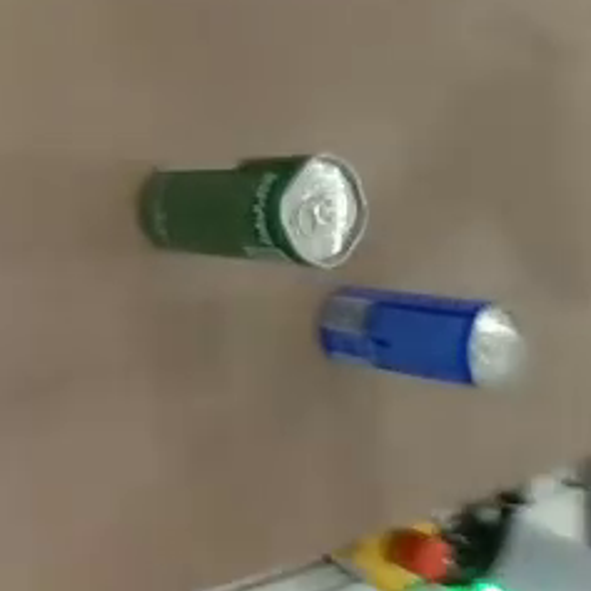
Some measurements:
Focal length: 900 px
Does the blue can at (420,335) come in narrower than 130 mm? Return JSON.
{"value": true}
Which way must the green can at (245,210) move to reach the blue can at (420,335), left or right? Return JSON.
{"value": "right"}
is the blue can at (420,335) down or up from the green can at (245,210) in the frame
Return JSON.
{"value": "down"}
